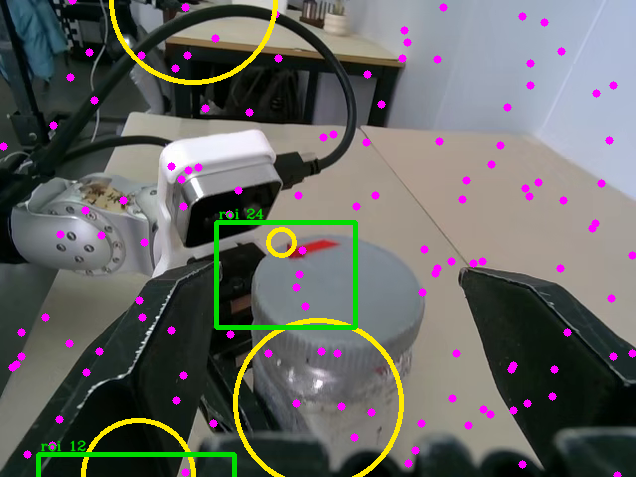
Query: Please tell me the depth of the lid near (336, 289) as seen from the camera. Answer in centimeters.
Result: About 10.9 cm
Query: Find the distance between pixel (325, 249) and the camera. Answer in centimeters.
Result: About 12.5 cm
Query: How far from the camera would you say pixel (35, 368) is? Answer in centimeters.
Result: About 26.5 cm
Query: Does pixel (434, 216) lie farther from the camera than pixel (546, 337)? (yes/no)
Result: Yes
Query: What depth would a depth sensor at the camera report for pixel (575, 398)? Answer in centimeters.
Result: About 6.4 cm
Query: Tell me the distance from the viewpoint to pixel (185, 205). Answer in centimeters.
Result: About 14.7 cm
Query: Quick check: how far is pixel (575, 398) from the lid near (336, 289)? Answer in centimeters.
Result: About 6.0 cm
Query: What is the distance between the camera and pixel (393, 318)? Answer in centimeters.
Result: About 10.2 cm
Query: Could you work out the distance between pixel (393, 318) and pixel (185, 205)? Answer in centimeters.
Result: About 8.8 cm
